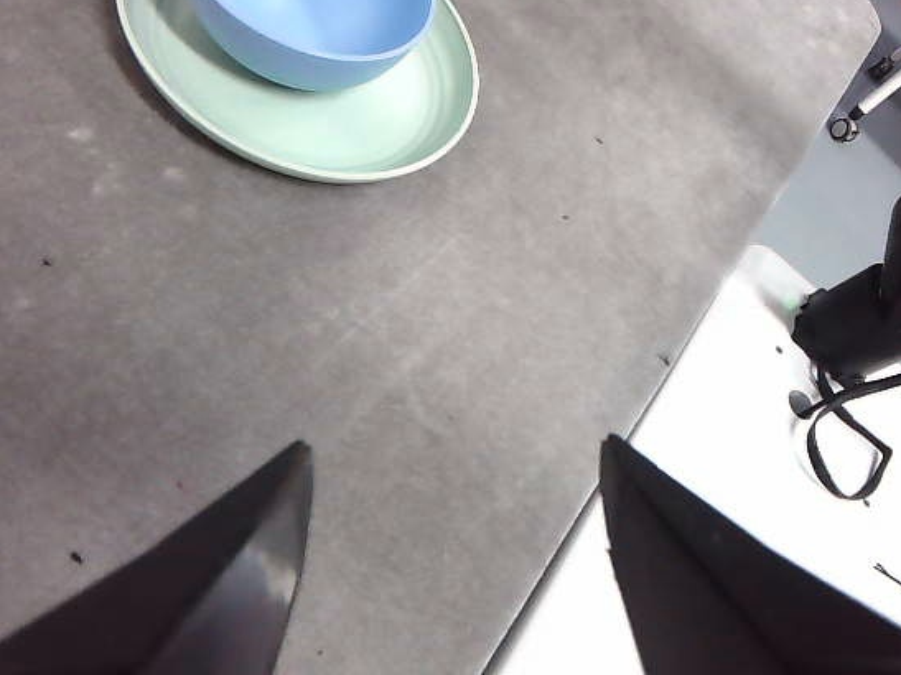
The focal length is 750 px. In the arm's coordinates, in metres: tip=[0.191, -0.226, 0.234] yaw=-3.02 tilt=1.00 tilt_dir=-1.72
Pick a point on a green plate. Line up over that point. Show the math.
Green plate: at (386, 127)
Where the gripper would land: (252, 646)
Gap right in the image ~ 0.034 m
Gap up in the image ~ 0.270 m
Image right, in the arm's axes = (cos(yaw), sin(yaw)) = (cos(-3.02), sin(-3.02)) = (-0.993, -0.121)
Image up, in the arm's axes = (-sin(yaw), cos(yaw)) = (0.121, -0.993)
Move = gap right * image right + gap up * image up = 0.034 * (-0.993, -0.121) + 0.270 * (0.121, -0.993) = (-0.001, -0.272) m
Goal = tip + move = (0.191, -0.226) + (-0.001, -0.272) = (0.190, -0.498) m
Distance to move = sqrt((-0.001)**2 + (-0.272)**2) = 0.272 m
Already lined up (within 0.02 m)? 0.272 >= 0.02, so no
